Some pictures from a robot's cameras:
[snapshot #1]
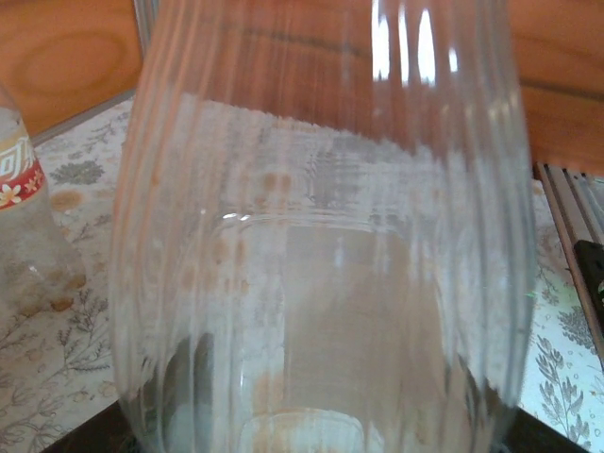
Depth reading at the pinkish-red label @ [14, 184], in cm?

The pinkish-red label @ [14, 184] sits about 23.3 cm away.

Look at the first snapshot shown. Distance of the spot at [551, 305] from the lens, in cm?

It's roughly 38.3 cm from the lens.

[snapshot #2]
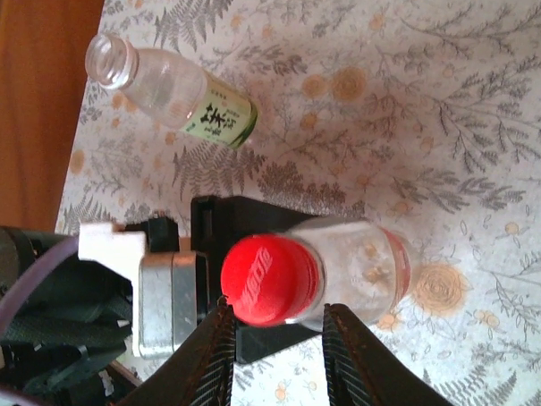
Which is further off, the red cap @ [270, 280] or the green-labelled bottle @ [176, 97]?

It's the green-labelled bottle.

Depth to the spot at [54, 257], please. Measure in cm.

Depth: 15.7 cm.

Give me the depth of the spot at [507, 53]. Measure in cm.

Close to 29.4 cm.

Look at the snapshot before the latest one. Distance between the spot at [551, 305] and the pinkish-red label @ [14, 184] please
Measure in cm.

It's about 48.3 cm.

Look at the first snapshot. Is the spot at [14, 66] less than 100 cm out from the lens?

Yes.

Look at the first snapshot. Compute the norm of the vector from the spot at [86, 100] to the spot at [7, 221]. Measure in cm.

Straight line: 46.8 cm.

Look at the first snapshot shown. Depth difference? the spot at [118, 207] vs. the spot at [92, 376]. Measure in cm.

Estimated 12.3 cm.

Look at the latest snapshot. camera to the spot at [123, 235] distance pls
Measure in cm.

I'd say 15.1 cm.

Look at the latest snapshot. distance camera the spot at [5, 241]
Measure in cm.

I'd estimate 17.5 cm.

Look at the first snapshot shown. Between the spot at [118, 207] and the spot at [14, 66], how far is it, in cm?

The distance is about 29.5 cm.

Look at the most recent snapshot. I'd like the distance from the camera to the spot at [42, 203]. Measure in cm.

The spot at [42, 203] sits about 68.5 cm away.

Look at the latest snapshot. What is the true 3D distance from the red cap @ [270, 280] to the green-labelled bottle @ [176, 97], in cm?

Close to 24.0 cm.

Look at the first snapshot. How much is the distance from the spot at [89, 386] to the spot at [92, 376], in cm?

About 0.9 cm apart.

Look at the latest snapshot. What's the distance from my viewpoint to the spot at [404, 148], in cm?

It's roughly 33.1 cm from the lens.

